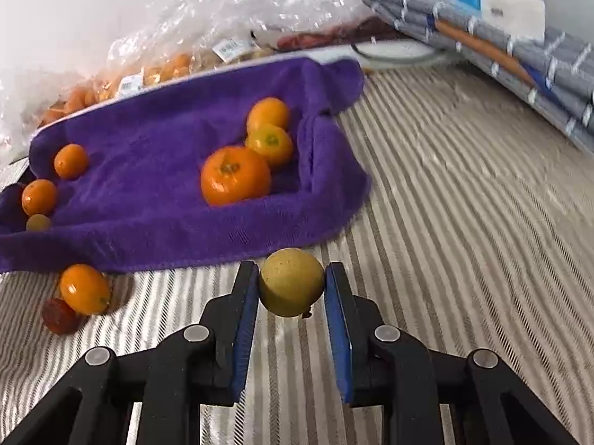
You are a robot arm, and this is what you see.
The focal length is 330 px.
can see the yellowish fruit	Yep.
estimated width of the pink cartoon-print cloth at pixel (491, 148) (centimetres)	Not in view.
